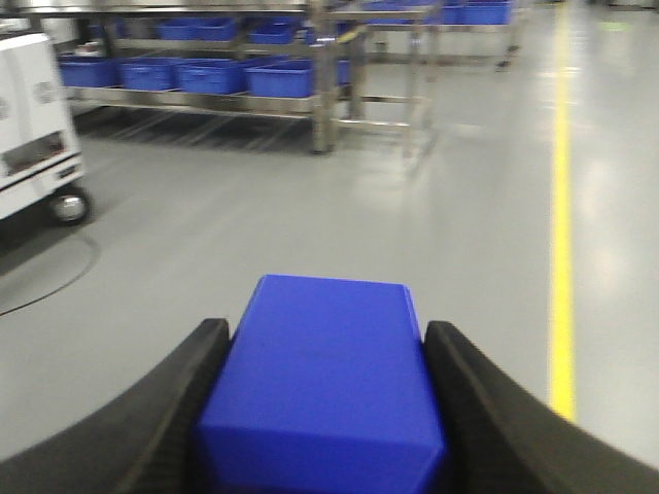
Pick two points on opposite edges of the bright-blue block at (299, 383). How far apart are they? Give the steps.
Actual size ≈ 4.1 cm
Edge pixels: (216, 382), (429, 386)
Apparent size = √((429 - 216)² + (386 - 382)²) = 213 px
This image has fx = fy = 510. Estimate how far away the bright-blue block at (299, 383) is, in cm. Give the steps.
Depth = focal length · actual size / apparent size = 510 · 4.1 / 213 = 9.8 cm
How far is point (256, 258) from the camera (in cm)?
204.8
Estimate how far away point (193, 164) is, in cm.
301.2
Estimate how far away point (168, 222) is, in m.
2.358
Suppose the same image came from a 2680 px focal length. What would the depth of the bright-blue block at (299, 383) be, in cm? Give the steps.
Depth = focal length · actual size / apparent size = 2680 · 4.1 / 213 = 51.6 cm
